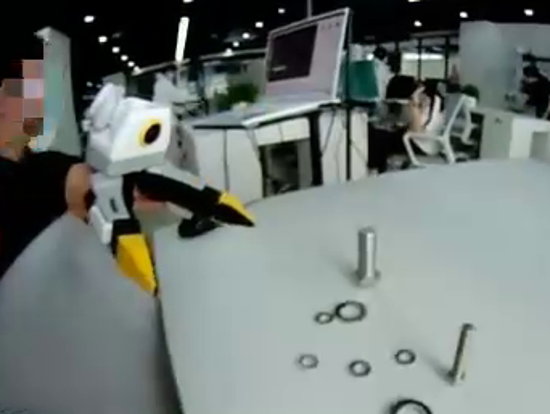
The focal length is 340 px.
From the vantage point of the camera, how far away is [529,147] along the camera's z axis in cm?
259.8

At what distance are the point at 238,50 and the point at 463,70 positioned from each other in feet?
9.93

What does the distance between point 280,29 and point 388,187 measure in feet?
2.19

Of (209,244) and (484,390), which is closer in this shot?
(484,390)

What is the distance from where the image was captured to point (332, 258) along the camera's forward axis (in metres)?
0.44

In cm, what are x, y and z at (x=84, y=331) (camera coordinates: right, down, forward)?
(-25.5, 13.7, 37.1)

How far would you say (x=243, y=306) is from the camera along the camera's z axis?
36.7cm

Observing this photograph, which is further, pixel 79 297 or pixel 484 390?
pixel 79 297

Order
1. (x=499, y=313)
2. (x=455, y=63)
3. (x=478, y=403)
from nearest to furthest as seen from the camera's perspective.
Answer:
1. (x=478, y=403)
2. (x=499, y=313)
3. (x=455, y=63)

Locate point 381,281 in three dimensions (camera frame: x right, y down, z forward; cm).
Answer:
(12.4, 8.5, 37.6)

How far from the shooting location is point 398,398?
217 mm

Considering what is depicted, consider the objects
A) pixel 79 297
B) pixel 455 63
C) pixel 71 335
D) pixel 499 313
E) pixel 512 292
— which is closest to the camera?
pixel 499 313

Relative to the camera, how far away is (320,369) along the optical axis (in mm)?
263

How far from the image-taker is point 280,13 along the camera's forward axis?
4.39 meters

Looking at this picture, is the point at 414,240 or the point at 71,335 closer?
the point at 71,335

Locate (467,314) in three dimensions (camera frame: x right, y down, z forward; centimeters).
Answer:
(19.4, 10.5, 29.4)

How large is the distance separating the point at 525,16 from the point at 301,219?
15.645ft

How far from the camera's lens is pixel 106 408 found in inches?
10.06

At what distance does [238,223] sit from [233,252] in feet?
0.45

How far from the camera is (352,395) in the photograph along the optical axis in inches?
9.06

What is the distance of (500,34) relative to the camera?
3306mm

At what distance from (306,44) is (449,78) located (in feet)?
12.95

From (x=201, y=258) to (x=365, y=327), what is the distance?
0.914ft
